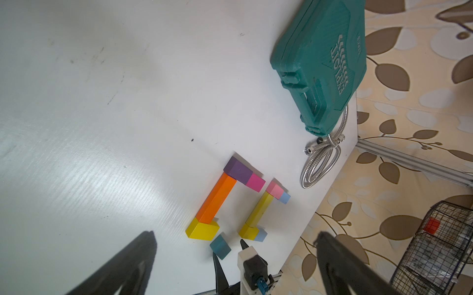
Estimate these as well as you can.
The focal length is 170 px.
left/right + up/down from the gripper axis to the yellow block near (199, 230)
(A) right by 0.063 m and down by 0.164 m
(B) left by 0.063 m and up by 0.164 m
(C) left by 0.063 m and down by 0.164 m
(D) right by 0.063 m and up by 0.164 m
C
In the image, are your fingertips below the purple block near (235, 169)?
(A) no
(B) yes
B
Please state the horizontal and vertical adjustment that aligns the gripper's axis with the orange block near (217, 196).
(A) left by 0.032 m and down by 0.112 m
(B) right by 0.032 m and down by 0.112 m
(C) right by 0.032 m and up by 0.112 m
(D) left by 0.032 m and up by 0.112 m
A
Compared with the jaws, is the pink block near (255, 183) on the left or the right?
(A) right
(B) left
A
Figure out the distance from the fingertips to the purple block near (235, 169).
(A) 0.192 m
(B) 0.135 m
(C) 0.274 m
A
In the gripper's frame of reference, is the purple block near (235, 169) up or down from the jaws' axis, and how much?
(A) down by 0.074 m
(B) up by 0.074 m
A
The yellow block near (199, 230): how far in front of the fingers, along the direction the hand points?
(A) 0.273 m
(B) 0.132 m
B
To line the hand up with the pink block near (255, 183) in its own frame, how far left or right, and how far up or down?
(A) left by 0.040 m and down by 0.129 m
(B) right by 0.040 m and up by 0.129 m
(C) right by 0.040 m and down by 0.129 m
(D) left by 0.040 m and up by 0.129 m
C
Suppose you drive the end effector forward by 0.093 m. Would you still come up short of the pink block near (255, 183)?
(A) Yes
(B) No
A
